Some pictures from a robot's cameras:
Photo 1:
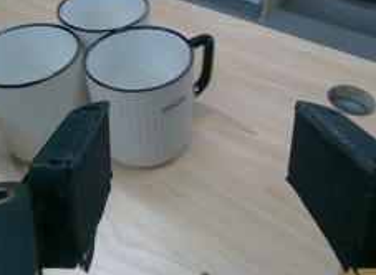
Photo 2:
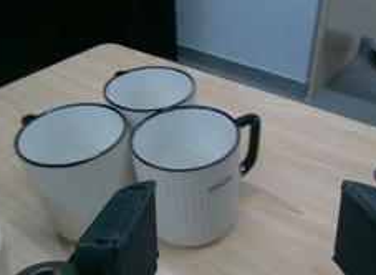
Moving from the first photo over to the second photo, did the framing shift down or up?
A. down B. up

B

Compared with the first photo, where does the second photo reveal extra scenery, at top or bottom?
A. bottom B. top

B

